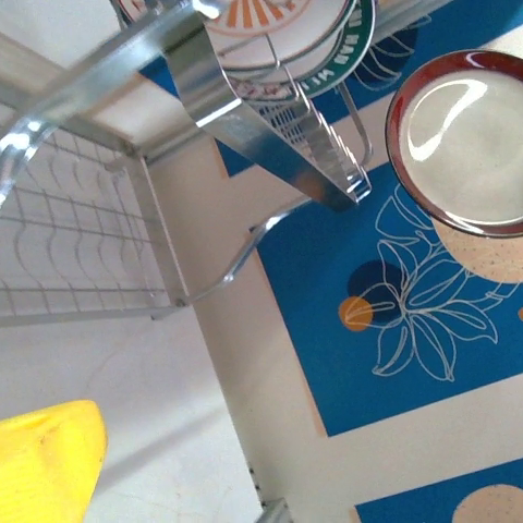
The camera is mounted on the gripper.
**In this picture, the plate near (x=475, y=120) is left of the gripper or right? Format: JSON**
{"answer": "right"}

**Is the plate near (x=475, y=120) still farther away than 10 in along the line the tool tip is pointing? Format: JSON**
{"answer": true}

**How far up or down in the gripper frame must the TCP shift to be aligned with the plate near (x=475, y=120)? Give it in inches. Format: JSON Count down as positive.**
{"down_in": -0.5}

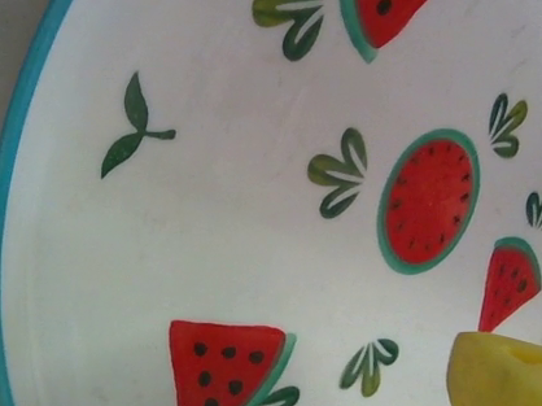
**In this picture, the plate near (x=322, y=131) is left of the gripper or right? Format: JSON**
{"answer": "right"}

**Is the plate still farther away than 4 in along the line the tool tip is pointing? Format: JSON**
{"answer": false}

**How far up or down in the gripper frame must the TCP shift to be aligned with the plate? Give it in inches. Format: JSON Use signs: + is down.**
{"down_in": -1.1}

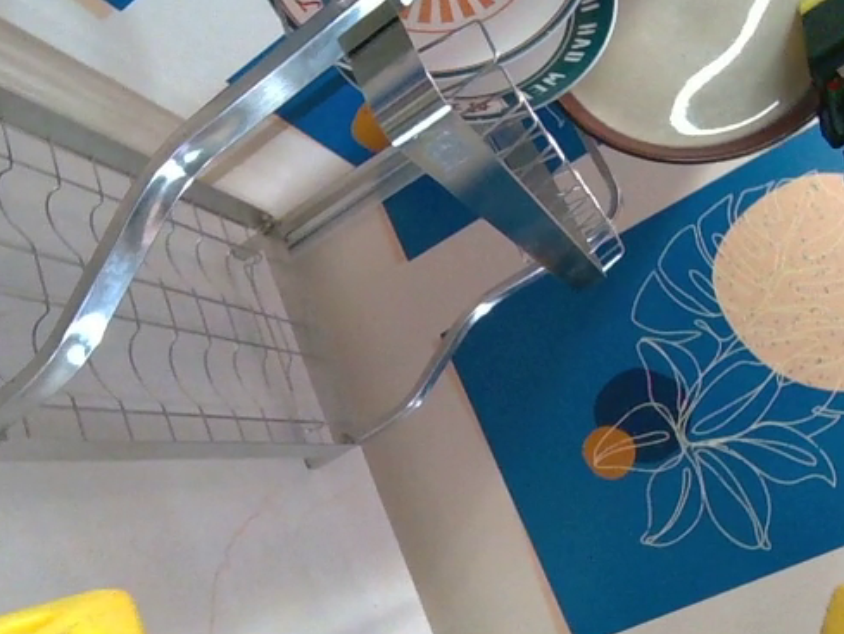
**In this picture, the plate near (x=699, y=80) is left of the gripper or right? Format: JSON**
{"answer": "right"}

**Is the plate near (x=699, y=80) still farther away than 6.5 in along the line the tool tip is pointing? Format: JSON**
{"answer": true}

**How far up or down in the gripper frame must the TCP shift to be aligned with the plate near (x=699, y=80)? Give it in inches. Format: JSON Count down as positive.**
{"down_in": -2.0}

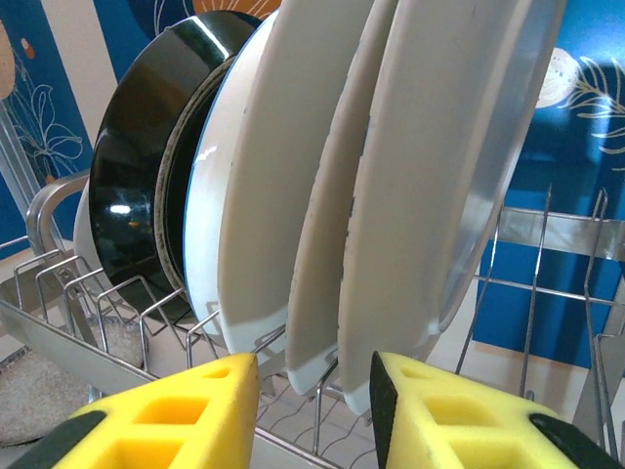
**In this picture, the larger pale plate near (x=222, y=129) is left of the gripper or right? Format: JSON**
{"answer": "left"}

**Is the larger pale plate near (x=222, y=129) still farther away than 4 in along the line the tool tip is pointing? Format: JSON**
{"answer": false}

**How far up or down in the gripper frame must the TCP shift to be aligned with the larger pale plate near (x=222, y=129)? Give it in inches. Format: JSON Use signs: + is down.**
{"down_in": -1.8}

